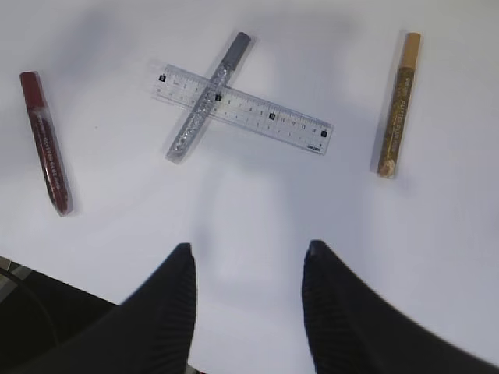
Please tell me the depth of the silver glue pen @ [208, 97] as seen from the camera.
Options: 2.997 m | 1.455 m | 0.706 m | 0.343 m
0.343 m

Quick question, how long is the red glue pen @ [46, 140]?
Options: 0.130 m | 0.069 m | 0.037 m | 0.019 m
0.130 m

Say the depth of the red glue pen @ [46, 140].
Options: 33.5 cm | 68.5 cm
33.5 cm

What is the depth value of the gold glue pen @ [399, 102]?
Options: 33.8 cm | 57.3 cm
33.8 cm

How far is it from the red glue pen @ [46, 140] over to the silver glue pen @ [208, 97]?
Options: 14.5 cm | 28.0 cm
14.5 cm

